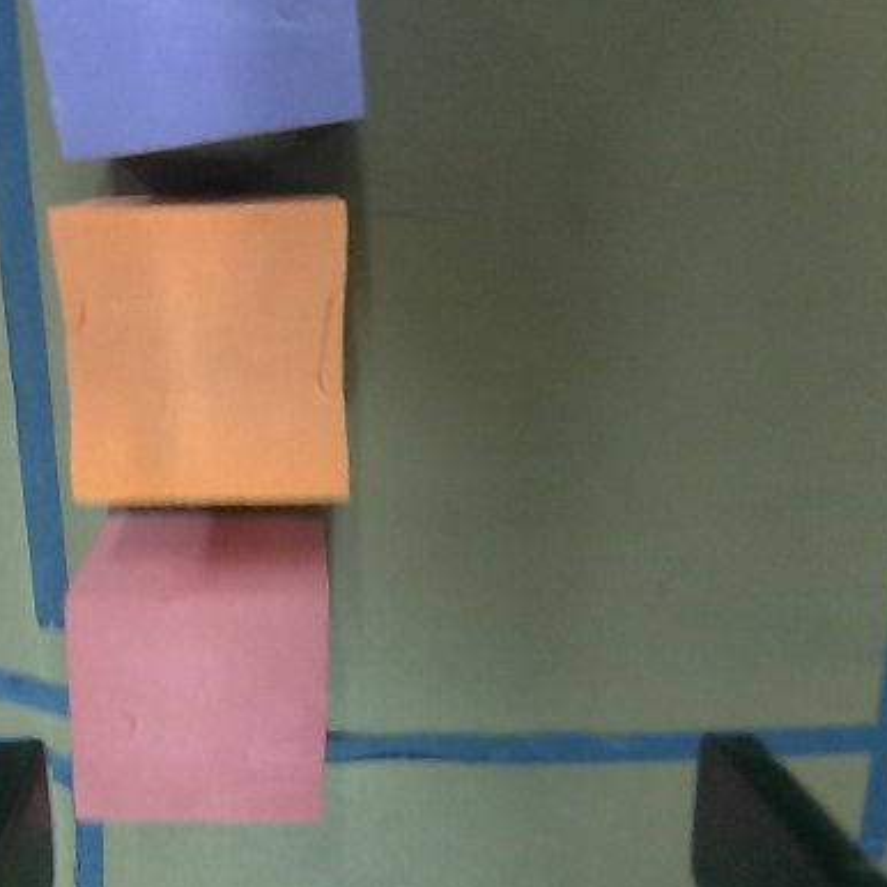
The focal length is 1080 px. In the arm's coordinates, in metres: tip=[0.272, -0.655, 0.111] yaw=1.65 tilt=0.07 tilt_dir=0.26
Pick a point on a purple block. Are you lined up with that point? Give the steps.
Purple block: at (175, 47)
Spot straight below the gripper: (342, 500)
Offset right in the image ≈ -0.032 m
Offset up in the image ≈ 0.106 m
Image right, in the arm's axes = (cos(yaw), sin(yaw)) = (cos(1.65), sin(1.65)) = (-0.079, 0.997)
Image up, in the arm's axes = (-sin(yaw), cos(yaw)) = (-0.997, -0.079)
Move = offset right × image right + offset up × image up = -0.032 × (-0.079, 0.997) + 0.106 × (-0.997, -0.079) = (-0.103, -0.040) m
New position = tip + move = (0.272, -0.655) + (-0.103, -0.040) = (0.169, -0.695) m
Distance to move = √((-0.103)² + (-0.040)²) = 0.110 m
Lined up (within 0.02 m)? 0.110 ≥ 0.02, so no
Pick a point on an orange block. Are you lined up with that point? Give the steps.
Orange block: at (201, 306)
Spot straight below the gripper: (342, 500)
Offset right in the image ≈ -0.030 m
Offset up in the image ≈ 0.059 m
Image right, in the arm's axes = (cos(yaw), sin(yaw)) = (cos(1.65), sin(1.65)) = (-0.079, 0.997)
Image up, in the arm's axes = (-sin(yaw), cos(yaw)) = (-0.997, -0.079)
Move = offset right × image right + offset up × image up = -0.030 × (-0.079, 0.997) + 0.059 × (-0.997, -0.079) = (-0.056, -0.035) m
New position = tip + move = (0.272, -0.655) + (-0.056, -0.035) = (0.216, -0.690) m
Distance to move = √((-0.056)² + (-0.035)²) = 0.066 m
Lined up (within 0.02 m)? 0.066 ≥ 0.02, so no
